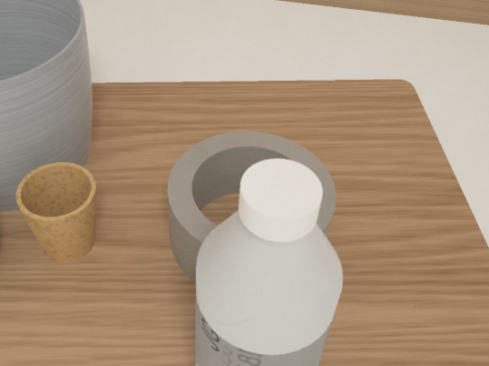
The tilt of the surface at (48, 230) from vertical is 7 degrees.
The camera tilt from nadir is 43 degrees.
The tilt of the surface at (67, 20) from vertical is 1 degree.
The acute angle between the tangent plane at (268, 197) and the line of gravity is 90 degrees.
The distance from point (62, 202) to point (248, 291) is 209 millimeters.
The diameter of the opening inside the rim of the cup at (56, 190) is 43 millimeters.
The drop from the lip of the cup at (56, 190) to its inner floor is 50 millimeters.
